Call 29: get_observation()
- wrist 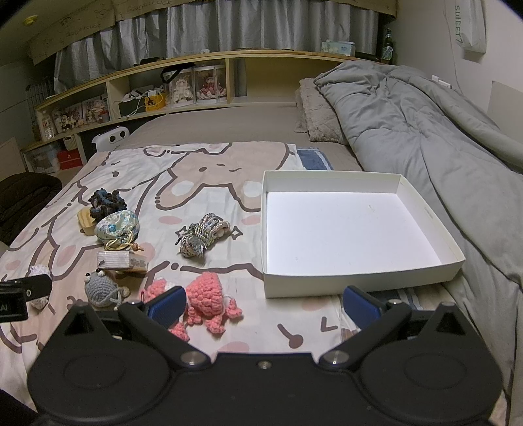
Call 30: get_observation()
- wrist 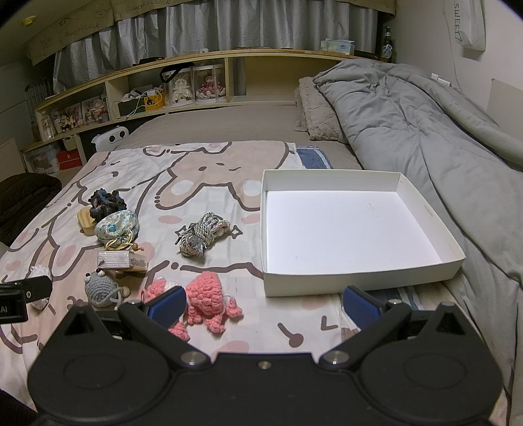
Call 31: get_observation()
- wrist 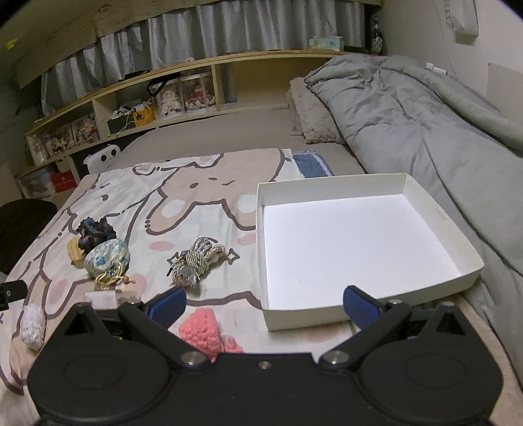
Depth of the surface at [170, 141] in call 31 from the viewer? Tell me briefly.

Its depth is about 901mm.

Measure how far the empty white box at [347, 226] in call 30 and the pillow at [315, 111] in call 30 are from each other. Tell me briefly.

Around 609mm, point to point.

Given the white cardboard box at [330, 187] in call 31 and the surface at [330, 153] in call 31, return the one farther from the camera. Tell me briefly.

I'd go with the surface at [330, 153] in call 31.

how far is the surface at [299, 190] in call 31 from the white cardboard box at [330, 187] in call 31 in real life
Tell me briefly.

The distance is about 61mm.

